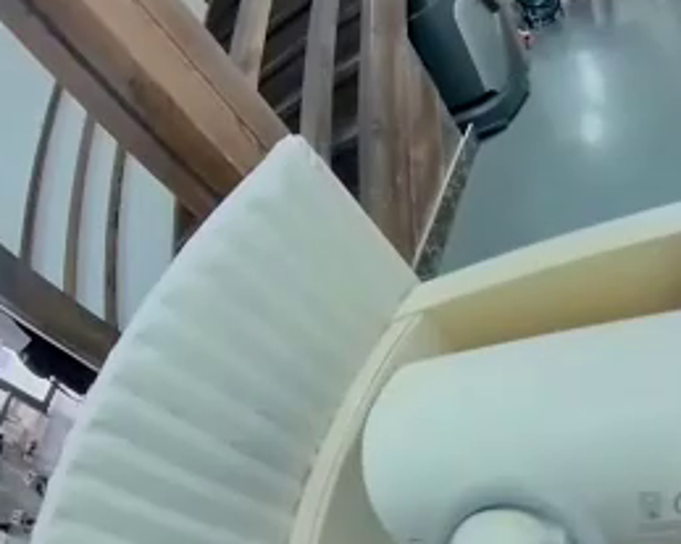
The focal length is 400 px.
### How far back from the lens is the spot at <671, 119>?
Approximately 47.7 inches

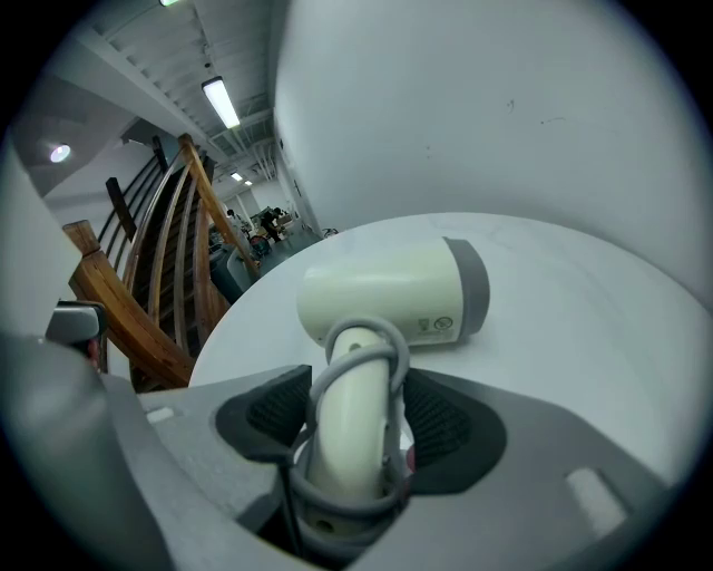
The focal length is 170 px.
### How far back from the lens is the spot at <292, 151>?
Approximately 75.1 inches

